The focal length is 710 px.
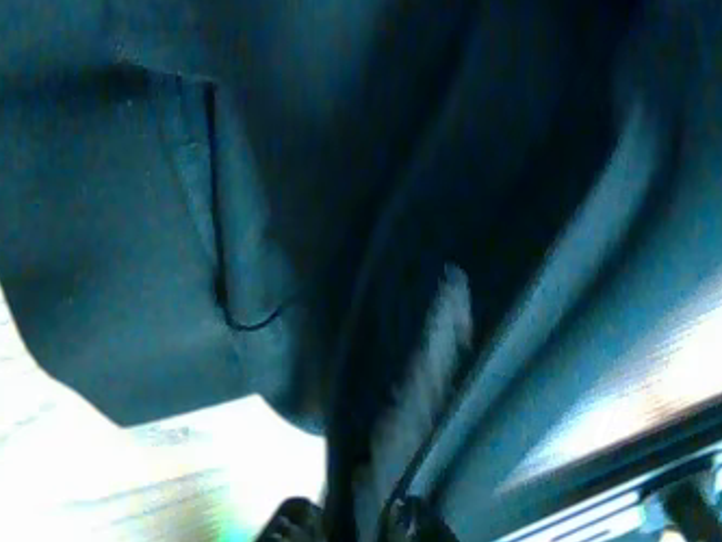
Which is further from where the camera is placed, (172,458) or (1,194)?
(172,458)

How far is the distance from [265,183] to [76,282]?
0.061 metres

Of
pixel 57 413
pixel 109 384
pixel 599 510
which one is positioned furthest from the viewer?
pixel 599 510

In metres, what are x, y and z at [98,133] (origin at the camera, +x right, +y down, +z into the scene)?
(-0.067, -0.035, 0.179)

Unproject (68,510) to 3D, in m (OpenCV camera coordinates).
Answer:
(-0.122, 0.100, 0.289)

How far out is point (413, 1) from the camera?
174mm

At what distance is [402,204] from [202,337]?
0.076 meters

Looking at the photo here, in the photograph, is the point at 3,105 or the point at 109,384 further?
the point at 109,384

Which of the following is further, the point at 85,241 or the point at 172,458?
the point at 172,458

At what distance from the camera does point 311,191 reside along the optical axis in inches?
7.80

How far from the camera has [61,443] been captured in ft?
0.859

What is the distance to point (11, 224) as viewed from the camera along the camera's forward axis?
7.35 inches

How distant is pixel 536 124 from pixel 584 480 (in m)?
0.248

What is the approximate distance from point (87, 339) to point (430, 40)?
0.130 metres

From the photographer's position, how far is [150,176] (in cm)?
18.7

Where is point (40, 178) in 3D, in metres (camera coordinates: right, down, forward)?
(-0.083, -0.024, 0.182)

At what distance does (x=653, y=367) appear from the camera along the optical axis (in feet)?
1.120

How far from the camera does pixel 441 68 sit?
188 mm

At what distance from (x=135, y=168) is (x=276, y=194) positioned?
3.8 cm

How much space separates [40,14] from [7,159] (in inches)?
1.52

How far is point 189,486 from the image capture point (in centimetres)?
30.1

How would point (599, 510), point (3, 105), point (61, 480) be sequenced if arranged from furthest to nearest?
point (599, 510)
point (61, 480)
point (3, 105)

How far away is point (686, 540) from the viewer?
0.372m
